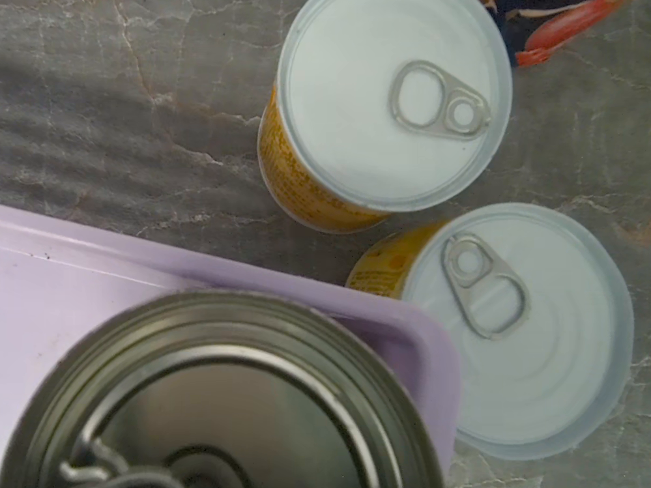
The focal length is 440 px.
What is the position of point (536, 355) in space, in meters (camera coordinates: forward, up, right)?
(0.158, -0.034, 0.063)

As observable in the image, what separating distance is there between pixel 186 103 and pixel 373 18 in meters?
0.09

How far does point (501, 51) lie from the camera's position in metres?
0.16

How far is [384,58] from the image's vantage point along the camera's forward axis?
15.3 centimetres

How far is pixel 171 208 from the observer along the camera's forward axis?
0.614ft

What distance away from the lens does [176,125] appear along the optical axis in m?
0.19

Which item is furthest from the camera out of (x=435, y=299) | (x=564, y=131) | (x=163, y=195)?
(x=564, y=131)

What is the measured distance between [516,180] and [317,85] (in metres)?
0.12

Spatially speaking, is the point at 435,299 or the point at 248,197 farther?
the point at 248,197

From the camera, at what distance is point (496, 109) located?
0.16 meters

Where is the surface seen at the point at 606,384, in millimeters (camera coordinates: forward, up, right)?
(163, -42, 85)

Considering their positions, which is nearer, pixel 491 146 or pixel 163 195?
pixel 491 146

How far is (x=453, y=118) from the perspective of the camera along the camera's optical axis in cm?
15.5

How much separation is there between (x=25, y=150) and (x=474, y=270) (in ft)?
0.60

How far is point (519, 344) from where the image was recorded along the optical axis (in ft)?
0.52

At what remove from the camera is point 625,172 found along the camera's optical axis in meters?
0.25

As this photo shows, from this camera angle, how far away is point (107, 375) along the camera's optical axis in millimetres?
66

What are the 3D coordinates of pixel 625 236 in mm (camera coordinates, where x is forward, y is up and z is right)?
(243, 1, 131)

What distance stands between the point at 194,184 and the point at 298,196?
0.05 meters

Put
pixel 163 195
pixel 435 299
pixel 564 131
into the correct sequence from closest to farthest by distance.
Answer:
pixel 435 299 < pixel 163 195 < pixel 564 131

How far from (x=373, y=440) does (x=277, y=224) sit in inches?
5.26

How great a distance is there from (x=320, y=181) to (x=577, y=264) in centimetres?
8.6
